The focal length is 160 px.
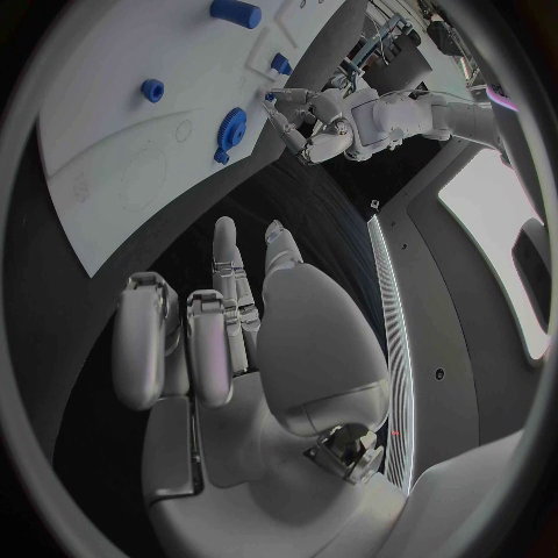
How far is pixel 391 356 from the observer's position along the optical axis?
1.254 m

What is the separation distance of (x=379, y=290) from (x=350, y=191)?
1.354 m

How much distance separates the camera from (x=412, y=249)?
4.793 feet

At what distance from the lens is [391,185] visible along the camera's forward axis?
1930 millimetres

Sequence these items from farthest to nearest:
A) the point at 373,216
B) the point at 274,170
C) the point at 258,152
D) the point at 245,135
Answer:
the point at 373,216
the point at 274,170
the point at 258,152
the point at 245,135

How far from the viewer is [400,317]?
134.6 cm

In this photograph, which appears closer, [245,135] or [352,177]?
[245,135]

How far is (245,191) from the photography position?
84.7 centimetres

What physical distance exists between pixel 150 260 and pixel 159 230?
0.174ft

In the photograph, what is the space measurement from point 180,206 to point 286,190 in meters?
0.996

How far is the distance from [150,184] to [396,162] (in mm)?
2803

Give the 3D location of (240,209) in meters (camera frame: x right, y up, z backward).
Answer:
(-0.178, 0.285, -0.772)

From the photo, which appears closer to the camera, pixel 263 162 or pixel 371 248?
pixel 263 162

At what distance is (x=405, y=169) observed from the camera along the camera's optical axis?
1.659 metres

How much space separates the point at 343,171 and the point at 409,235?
1207 mm

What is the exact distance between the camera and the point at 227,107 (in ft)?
0.538

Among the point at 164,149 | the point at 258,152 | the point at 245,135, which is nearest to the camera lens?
the point at 164,149

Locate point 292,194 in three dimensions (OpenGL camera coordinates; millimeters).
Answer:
(137, 512, -1130)

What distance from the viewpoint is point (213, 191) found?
32.5 cm

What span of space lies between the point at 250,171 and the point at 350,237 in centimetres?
148.3

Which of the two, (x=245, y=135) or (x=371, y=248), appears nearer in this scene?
(x=245, y=135)

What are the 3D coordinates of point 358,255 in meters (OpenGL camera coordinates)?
(0.933, 0.207, -1.589)

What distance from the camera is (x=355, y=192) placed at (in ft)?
7.279
